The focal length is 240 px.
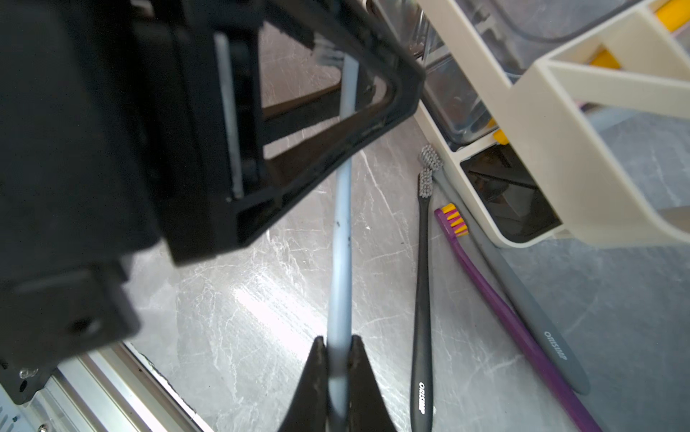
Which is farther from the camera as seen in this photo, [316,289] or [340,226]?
[316,289]

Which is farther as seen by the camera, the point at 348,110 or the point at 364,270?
the point at 364,270

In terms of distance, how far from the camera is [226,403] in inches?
7.88

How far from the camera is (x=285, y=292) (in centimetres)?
20.4

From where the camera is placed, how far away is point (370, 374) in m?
0.073

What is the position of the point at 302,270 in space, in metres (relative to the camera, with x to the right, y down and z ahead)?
(-0.029, 0.046, 0.204)

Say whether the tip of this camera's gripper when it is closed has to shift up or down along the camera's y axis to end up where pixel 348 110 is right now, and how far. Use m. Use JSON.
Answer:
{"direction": "up", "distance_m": 0.090}

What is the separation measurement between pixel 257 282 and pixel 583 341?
0.792 feet

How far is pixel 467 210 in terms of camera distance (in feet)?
0.612

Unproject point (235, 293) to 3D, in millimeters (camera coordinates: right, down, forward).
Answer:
(-89, 67, 211)

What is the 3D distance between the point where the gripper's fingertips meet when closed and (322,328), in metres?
0.107

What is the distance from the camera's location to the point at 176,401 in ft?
0.690

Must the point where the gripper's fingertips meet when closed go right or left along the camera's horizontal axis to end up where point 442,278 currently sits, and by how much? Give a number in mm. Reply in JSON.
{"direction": "right", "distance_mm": 80}

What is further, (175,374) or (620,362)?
(175,374)

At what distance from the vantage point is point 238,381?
201mm

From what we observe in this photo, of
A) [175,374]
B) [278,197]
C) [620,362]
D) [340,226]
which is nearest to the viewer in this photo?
[278,197]

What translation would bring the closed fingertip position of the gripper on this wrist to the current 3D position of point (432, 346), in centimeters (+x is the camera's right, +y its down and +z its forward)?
(7.0, 4.3, 8.4)

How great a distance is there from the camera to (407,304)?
0.186 m

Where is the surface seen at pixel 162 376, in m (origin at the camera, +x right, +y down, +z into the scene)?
(-0.154, 0.136, 0.213)

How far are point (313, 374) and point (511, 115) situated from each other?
11.8 centimetres

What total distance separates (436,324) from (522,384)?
6.4cm

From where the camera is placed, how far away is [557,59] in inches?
3.37

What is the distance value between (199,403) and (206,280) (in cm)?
9.4

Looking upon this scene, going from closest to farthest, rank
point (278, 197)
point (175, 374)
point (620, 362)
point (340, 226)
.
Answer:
point (278, 197) < point (340, 226) < point (620, 362) < point (175, 374)

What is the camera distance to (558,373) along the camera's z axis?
0.525 ft

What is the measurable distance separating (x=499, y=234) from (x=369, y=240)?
91 millimetres

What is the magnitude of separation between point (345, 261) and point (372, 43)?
65mm
